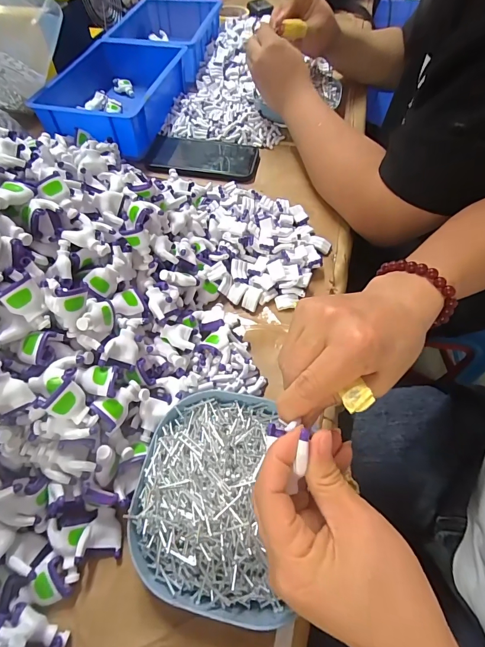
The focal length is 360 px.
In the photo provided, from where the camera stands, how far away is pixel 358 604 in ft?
0.575

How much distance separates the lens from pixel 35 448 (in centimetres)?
28.0

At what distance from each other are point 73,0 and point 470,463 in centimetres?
92.6

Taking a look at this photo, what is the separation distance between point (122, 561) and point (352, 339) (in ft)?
0.790

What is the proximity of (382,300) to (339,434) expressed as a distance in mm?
88

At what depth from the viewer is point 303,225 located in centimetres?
45.0

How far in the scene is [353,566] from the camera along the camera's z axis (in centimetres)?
18.0

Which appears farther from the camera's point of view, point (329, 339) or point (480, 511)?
point (480, 511)

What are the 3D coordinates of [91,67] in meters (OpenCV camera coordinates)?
(-0.288, -0.493, 0.619)

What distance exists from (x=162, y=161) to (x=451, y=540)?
55.2 centimetres

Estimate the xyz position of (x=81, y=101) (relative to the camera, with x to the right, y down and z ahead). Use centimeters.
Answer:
(-29.4, -41.0, 59.9)

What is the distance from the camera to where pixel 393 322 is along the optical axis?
214mm

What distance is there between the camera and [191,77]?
655mm

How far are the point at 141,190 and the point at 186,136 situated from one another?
26.3 centimetres

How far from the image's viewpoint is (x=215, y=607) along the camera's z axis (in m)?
0.253

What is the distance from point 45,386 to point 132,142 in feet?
1.345

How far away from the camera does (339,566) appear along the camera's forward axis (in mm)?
179

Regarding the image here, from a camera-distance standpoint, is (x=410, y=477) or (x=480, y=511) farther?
(x=410, y=477)

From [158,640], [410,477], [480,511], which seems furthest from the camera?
[410,477]

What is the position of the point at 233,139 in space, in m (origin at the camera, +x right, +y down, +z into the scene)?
(-0.016, -0.298, 0.542)

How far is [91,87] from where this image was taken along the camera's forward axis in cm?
62.4

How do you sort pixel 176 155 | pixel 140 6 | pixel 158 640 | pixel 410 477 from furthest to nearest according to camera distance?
1. pixel 140 6
2. pixel 176 155
3. pixel 410 477
4. pixel 158 640

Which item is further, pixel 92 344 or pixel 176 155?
pixel 176 155
